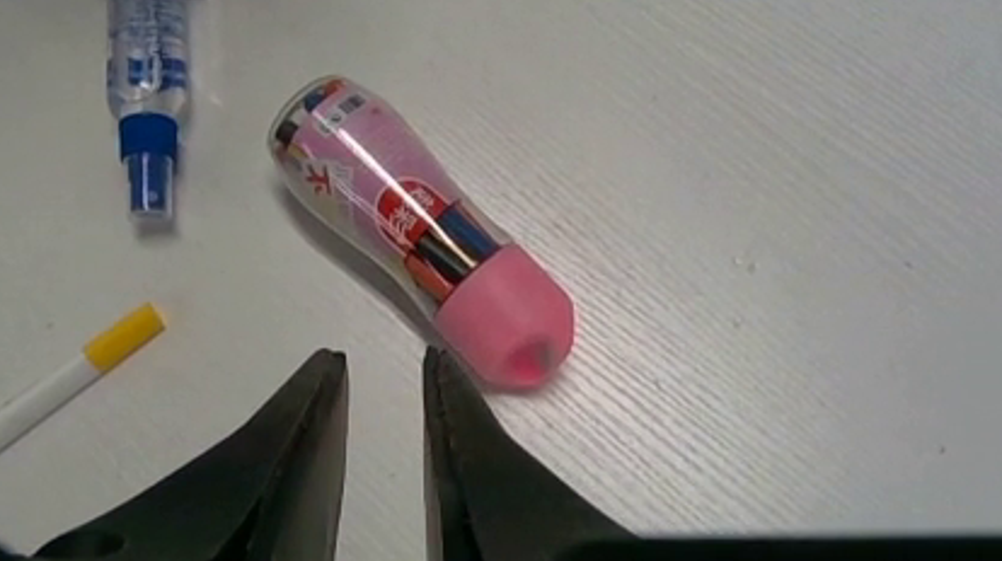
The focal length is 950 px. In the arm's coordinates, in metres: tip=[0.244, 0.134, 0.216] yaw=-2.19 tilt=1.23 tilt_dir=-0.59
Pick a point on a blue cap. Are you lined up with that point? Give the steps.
Blue cap: pixel (146, 134)
Where the gripper would land if it went straight down: (449, 505)
Offset right in the picture: about -0.117 m
Offset up in the picture: about 0.139 m
Picture right, in the arm's axes = (cos(yaw), sin(yaw)) = (cos(-2.19), sin(-2.19)) = (-0.580, -0.814)
Picture up, in the arm's axes = (-sin(yaw), cos(yaw)) = (0.814, -0.580)
Move = offset right * picture right + offset up * picture up = -0.117 * (-0.580, -0.814) + 0.139 * (0.814, -0.580) = (0.181, 0.015) m
Target = tip + move = (0.244, 0.134) + (0.181, 0.015) = (0.425, 0.149) m
Length of the move = sqrt(0.181^2 + 0.015^2) = 0.182 m
Lined up (within 0.02 m)? 0.182 >= 0.02, so no
